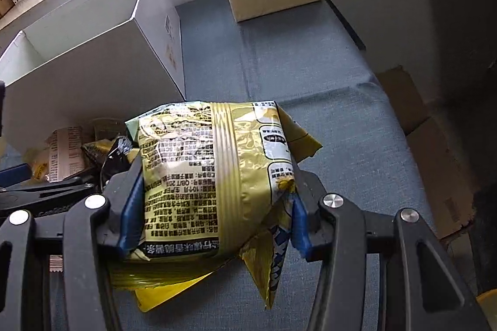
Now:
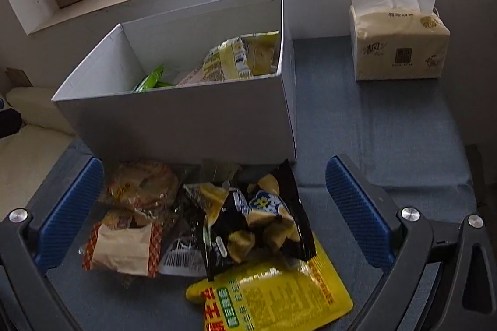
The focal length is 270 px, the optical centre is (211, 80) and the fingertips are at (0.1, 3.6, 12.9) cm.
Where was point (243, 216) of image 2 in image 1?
[124, 155]
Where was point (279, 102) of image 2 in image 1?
[143, 46]
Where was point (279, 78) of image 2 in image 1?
[133, 21]
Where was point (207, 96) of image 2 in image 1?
[77, 58]
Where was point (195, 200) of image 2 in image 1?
[93, 156]
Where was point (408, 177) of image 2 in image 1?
[300, 90]
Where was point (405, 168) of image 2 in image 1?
[295, 82]
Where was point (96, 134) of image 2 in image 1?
[15, 132]
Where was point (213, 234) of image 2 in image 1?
[104, 179]
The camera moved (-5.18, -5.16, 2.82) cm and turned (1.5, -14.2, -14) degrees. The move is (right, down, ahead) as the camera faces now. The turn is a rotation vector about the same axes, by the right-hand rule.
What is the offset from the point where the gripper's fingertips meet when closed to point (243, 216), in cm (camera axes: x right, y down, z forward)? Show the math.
Same point in image 1: (124, 155)
Lens distortion: too large to triangulate
Depth: about 18.9 cm
Right of the camera: about 2.4 cm
Down from the camera: about 10.5 cm
Offset = (right, down, depth) - fingertips = (2.4, 10.5, 18.9) - (0.1, 3.6, 12.9) = (2.3, 6.9, 6.0) cm
Between the fingers? no
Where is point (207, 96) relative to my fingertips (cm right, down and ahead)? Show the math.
Same point in image 1: (77, 58)
Lens distortion: too large to triangulate
Depth: about 23.3 cm
Right of the camera = (x - centre x) * depth / focal length = (207 - 211) * 23.3 / 270 = -0.3 cm
Down from the camera = (y - centre y) * depth / focal length = (96 - 80) * 23.3 / 270 = 1.4 cm
Offset = (right, down, depth) - fingertips = (-0.3, 1.4, 23.3) - (0.1, 3.6, 12.9) = (-0.4, -2.2, 10.4) cm
Between the fingers? no
